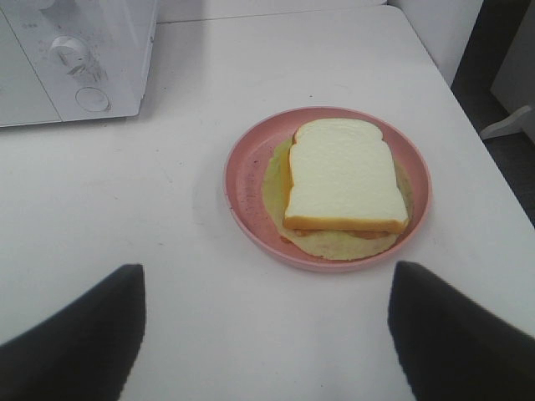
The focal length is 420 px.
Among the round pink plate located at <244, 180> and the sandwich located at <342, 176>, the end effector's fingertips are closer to the sandwich.
